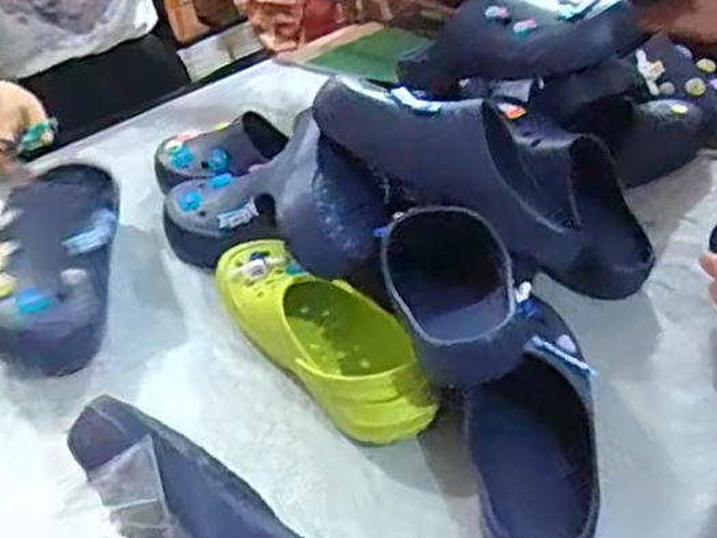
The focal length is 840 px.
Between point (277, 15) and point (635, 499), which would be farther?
point (277, 15)

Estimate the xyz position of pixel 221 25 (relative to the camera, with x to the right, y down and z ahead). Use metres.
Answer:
(-0.277, -0.500, 1.750)

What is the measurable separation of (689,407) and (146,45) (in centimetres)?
104.3

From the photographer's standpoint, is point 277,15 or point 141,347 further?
point 277,15

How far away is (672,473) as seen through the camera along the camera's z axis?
638mm

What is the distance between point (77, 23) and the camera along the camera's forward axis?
1267 mm

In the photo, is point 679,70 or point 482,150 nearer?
point 482,150

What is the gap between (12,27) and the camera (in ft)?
4.013

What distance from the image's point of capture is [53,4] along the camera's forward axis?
4.067 feet

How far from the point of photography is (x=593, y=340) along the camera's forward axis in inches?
29.73

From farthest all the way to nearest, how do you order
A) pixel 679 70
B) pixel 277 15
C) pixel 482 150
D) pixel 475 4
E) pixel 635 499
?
pixel 277 15 > pixel 679 70 > pixel 475 4 > pixel 482 150 > pixel 635 499

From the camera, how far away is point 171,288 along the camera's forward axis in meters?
0.894

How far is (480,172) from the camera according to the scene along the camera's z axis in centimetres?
78.3

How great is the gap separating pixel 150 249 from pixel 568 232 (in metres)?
0.447

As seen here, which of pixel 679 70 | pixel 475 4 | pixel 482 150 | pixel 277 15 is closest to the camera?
pixel 482 150

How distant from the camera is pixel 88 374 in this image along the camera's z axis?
2.646ft

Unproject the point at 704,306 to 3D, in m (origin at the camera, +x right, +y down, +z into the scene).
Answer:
(0.329, 0.036, 0.771)

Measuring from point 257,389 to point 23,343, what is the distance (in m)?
0.202

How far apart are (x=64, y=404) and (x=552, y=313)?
442 millimetres

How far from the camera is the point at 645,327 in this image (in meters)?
0.772

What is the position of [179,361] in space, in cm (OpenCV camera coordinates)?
(-16.7, 8.7, 80.8)

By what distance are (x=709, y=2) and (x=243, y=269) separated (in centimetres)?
90.9

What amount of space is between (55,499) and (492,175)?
18.31 inches
